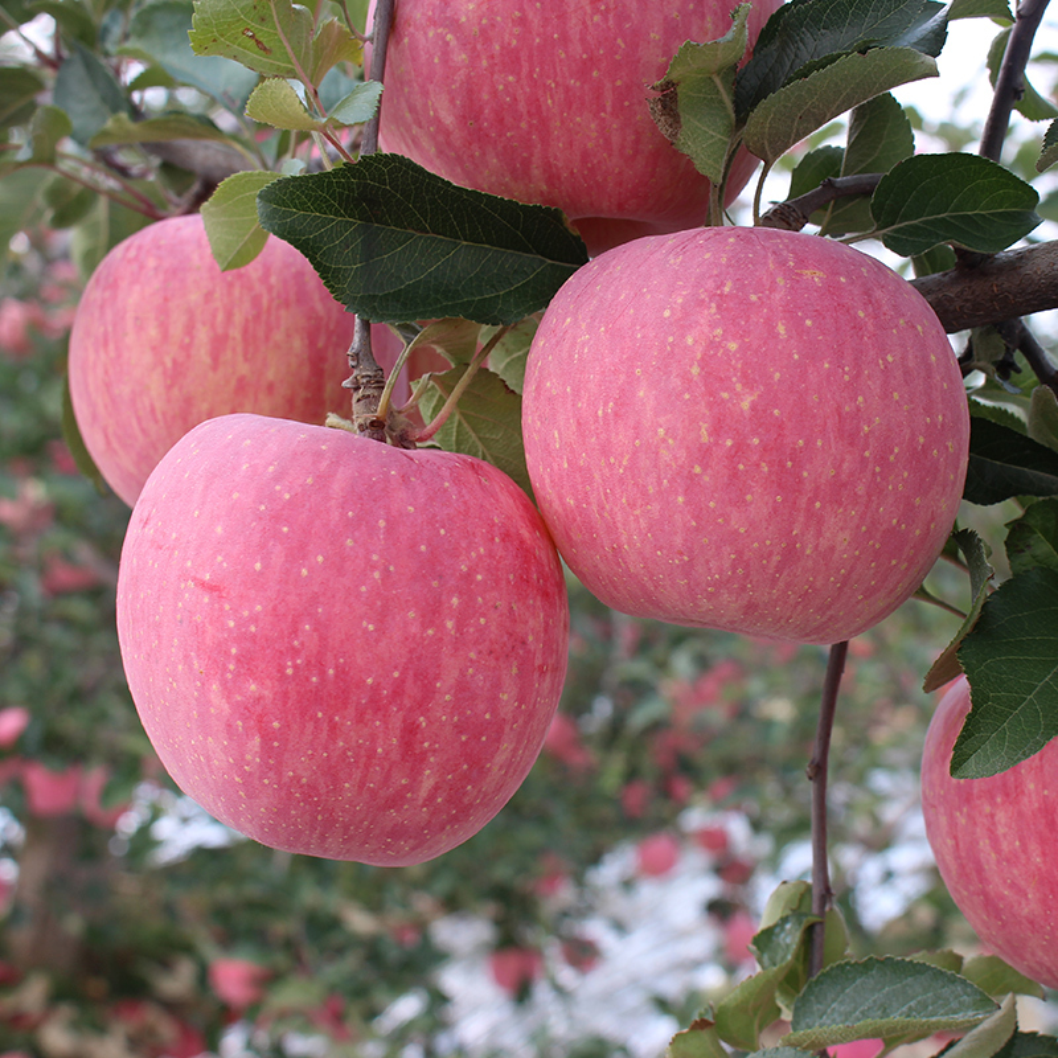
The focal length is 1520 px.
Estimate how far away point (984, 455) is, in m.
0.30
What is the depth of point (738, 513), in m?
0.25
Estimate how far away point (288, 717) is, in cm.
25.7
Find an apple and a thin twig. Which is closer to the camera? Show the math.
Apple: pixel (340, 636), depth ≈ 25.5 cm
Thin twig: pixel (820, 802), depth ≈ 33.8 cm
Compare the depths: 25.5 < 33.8
Closer to the camera: apple
